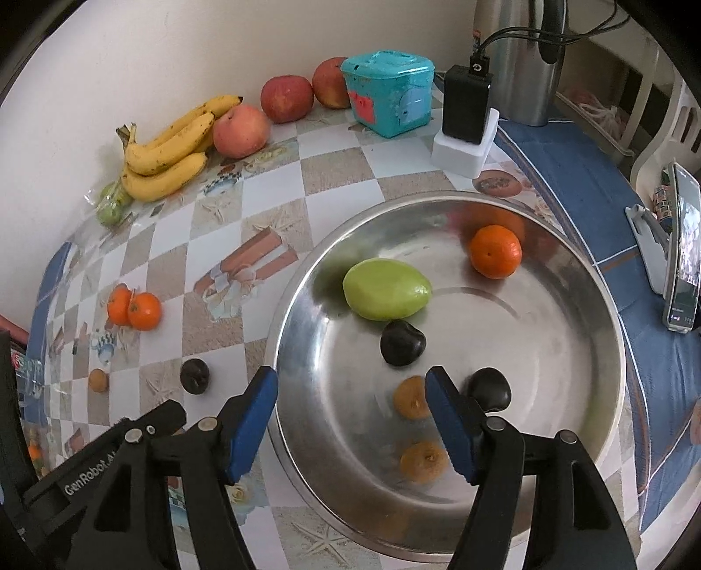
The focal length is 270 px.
Q: If this photo were cropped to just its left half, would most of the steel bowl near (x=548, y=351) survive the crop?
A: no
B: yes
A: A
Q: If one arm comes in from the left edge of the photo and another from the right, which arm is farther from the charger block near (x=464, y=105), right or left?
A: left
B: right
A: A
